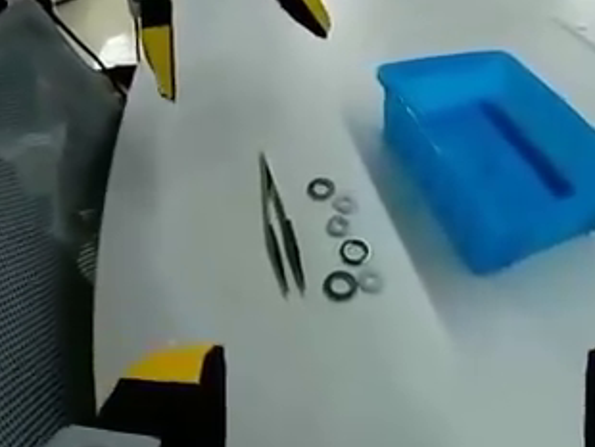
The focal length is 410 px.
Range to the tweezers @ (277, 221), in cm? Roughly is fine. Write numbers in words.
Twenty-six centimetres.
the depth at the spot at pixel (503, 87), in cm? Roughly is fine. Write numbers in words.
Twenty-nine centimetres.
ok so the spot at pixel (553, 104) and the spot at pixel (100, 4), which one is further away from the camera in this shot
The spot at pixel (100, 4).
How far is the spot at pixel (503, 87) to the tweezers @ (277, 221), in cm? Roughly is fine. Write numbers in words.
Twenty-two centimetres.
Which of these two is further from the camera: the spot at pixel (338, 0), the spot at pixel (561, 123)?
The spot at pixel (338, 0).
